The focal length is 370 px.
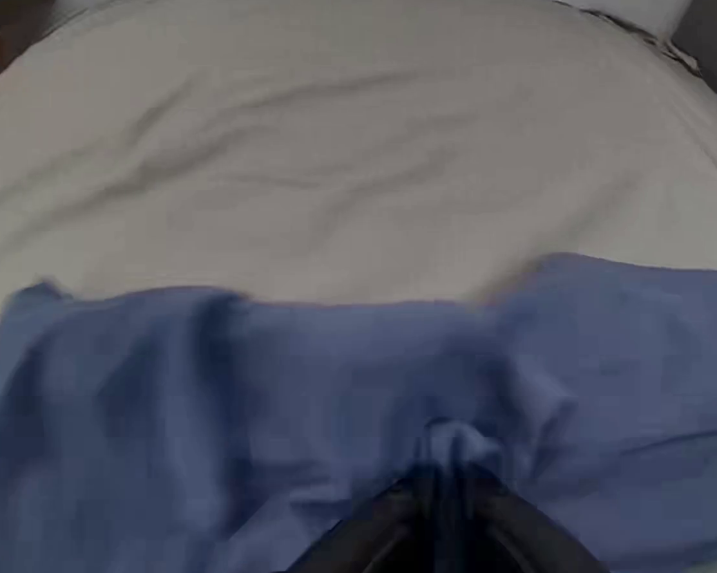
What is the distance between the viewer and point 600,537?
9.9 centimetres

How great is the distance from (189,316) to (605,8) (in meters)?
1.43

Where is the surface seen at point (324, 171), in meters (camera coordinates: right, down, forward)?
(-0.022, -0.067, 0.211)

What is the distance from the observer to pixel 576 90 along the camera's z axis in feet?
1.07

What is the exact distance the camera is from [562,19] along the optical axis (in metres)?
0.60

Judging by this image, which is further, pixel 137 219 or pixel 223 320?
pixel 137 219

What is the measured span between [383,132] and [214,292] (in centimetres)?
15.2

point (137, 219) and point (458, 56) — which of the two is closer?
point (137, 219)

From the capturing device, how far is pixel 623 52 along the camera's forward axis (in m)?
0.52

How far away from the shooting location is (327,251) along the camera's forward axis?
17.6cm

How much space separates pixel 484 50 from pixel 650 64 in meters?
0.53

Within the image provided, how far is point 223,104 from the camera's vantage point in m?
0.26

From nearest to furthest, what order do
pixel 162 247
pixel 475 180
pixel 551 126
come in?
pixel 162 247
pixel 475 180
pixel 551 126

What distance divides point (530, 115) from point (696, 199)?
17.9 centimetres

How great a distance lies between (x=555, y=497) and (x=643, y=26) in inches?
58.92

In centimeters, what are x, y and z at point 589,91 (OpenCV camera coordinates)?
(25.5, -24.2, 33.4)

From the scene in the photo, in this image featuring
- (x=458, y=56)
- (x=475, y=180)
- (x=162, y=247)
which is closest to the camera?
(x=162, y=247)

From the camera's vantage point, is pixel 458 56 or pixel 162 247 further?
pixel 458 56

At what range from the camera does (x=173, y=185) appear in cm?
20.6

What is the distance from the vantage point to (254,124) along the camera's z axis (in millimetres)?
242

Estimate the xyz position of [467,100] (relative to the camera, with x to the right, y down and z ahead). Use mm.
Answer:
(83, -160, 276)

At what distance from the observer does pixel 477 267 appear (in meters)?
0.17

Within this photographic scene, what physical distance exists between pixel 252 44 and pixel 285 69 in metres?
0.10
